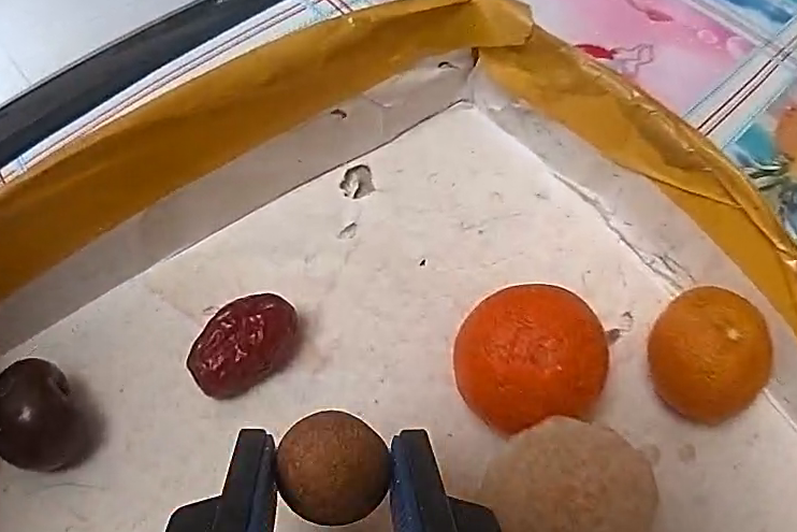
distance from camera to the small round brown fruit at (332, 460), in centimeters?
11 cm.
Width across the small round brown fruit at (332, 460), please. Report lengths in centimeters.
2 cm.
